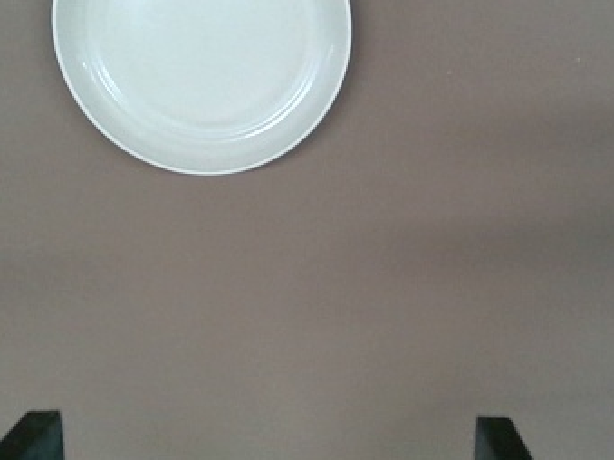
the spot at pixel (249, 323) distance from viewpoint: 0.572 meters
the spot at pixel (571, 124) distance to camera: 0.510 meters
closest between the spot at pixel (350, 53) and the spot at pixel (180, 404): The spot at pixel (350, 53)
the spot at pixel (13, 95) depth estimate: 0.503 meters
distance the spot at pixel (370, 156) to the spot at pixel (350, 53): 0.078 meters
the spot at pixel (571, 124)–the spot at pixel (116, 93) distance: 0.331 meters
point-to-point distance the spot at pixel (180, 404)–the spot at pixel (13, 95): 0.282 meters
